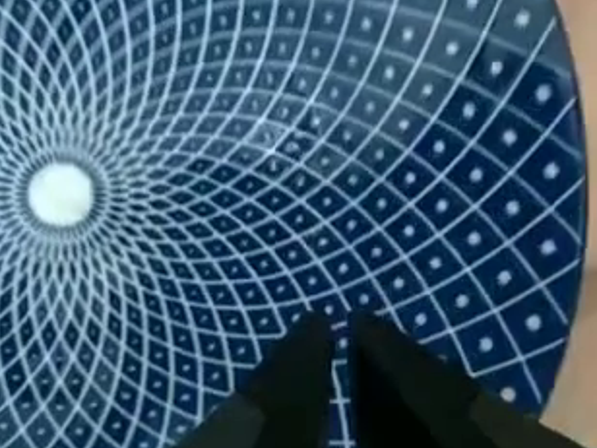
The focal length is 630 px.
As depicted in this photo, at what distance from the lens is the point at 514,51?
0.133 meters

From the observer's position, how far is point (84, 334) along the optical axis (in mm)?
137

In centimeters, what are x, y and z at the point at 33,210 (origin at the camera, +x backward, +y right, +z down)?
(-13.5, -5.8, -0.3)

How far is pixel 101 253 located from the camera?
13.8cm

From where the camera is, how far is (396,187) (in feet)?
0.461

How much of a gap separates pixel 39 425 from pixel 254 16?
0.102 metres

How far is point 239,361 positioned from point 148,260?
0.030 m

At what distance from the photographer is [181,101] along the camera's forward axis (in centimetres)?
13.9

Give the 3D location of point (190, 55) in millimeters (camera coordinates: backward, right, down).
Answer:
(-139, -24, -37)

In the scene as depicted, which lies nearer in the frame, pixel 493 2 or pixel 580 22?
pixel 493 2

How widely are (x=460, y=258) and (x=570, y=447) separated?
0.255 feet

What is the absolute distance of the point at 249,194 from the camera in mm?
141

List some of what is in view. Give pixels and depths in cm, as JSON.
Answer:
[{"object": "blue dish", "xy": [62, 196], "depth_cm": 13.6}]

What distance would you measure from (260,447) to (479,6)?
0.108m

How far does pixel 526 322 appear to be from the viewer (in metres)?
0.135

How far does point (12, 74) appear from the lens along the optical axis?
13.6 centimetres
